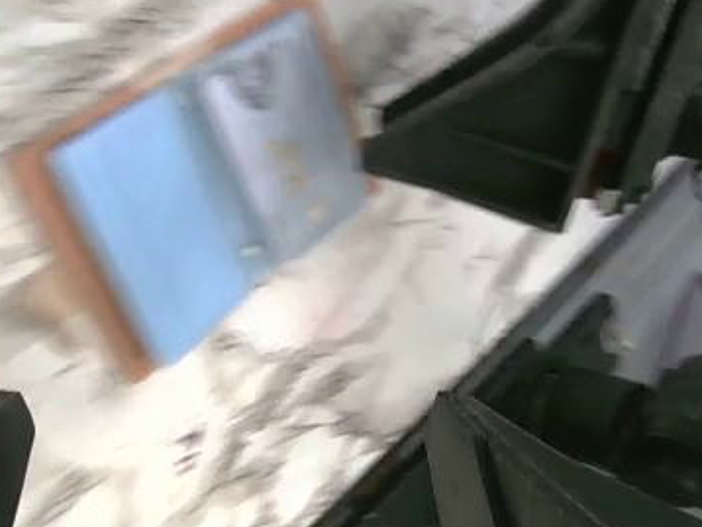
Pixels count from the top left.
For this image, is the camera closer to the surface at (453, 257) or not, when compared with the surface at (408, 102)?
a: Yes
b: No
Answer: b
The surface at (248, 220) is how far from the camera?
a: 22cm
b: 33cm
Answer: b
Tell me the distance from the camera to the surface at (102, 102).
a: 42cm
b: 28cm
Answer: b
